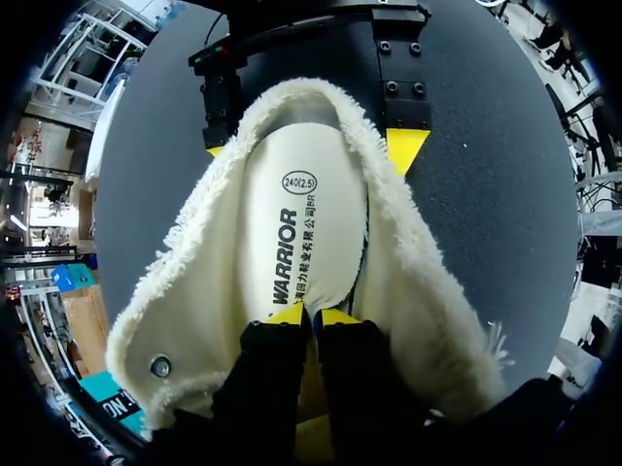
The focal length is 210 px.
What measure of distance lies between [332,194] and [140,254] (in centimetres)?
21.5

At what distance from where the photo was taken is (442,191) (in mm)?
99

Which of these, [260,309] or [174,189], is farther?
[174,189]

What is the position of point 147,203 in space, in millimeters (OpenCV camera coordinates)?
(-170, -26, 159)

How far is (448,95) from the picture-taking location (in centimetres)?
9.5

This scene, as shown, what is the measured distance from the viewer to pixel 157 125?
0.527 ft

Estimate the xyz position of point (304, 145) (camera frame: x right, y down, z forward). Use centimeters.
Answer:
(-0.4, -3.7, 8.6)

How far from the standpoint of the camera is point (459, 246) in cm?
9.6

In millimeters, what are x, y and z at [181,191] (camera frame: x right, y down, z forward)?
(-110, -30, 144)

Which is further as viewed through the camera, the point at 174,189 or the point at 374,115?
the point at 174,189

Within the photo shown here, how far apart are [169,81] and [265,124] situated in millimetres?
232

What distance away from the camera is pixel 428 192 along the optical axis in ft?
0.332

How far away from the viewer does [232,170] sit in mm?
76

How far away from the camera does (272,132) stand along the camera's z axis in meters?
0.088

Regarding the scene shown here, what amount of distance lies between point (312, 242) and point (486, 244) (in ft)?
0.344

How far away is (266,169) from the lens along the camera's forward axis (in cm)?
9.0

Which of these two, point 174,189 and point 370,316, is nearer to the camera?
point 370,316

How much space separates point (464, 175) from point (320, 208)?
0.090 metres

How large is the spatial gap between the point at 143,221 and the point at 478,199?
285mm

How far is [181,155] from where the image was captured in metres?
0.146

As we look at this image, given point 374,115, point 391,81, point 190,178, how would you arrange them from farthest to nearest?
point 190,178 > point 374,115 > point 391,81

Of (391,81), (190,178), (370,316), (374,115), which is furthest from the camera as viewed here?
(190,178)

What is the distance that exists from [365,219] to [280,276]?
4.6cm
